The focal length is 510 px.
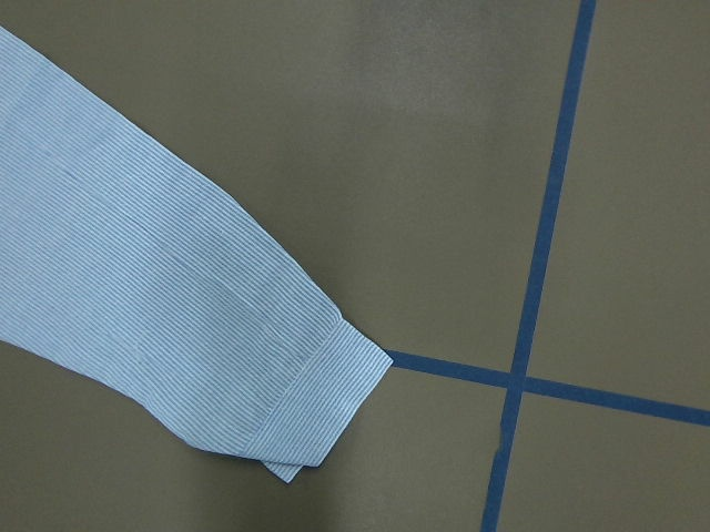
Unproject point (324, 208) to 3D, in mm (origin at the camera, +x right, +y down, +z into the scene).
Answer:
(-21, -36, 330)

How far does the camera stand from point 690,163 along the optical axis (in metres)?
0.325

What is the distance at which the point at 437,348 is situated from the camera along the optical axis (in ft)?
1.074

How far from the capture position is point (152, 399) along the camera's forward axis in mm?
327

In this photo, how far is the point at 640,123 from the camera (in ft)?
1.069

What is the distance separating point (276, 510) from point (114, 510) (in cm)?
10.5

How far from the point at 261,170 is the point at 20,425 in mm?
229

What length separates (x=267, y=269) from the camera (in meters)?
0.328

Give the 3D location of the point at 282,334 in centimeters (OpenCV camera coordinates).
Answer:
(-4.7, 4.4, 32.6)

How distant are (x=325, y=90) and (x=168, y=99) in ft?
0.336

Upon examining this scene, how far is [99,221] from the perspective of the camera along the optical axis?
0.332 metres

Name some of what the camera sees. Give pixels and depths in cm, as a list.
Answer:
- brown paper-covered counter (422, 167): 32.9 cm

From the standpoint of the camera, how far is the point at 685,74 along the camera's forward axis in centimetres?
32.6

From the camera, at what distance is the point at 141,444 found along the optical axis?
0.332 metres

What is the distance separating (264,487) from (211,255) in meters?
0.153
